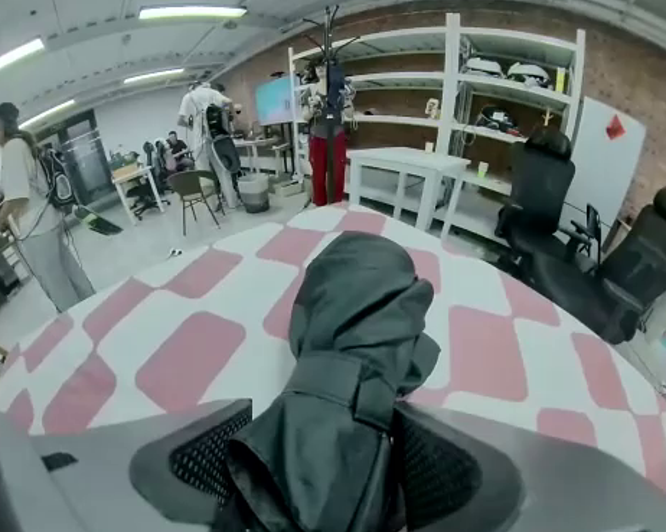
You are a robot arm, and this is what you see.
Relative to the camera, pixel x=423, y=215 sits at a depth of 1.290 metres.
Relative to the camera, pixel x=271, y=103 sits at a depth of 3.152 metres.
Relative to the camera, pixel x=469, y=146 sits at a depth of 2.064 metres.
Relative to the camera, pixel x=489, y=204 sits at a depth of 2.194 metres.
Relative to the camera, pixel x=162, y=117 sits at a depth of 4.121 metres.
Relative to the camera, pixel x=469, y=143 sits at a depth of 1.953 metres.
